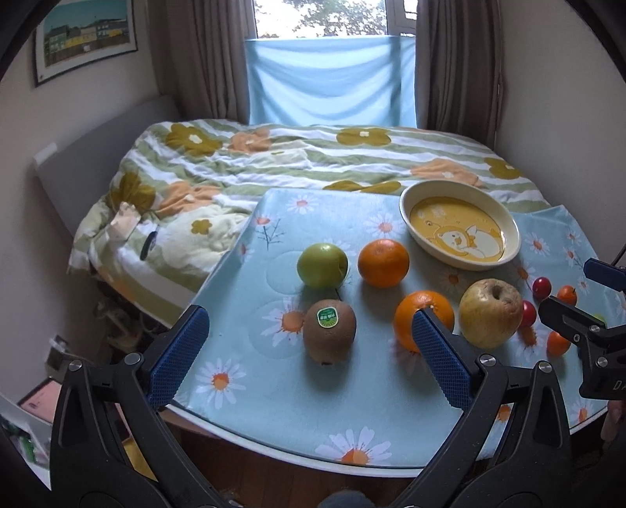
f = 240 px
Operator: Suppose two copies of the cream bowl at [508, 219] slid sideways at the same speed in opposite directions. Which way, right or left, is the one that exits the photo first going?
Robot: right
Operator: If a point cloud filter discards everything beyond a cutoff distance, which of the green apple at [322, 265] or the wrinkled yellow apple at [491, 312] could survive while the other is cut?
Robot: the wrinkled yellow apple
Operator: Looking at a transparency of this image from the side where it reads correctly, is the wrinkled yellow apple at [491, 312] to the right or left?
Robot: right
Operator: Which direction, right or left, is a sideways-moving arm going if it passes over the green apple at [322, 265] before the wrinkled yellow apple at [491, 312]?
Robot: right
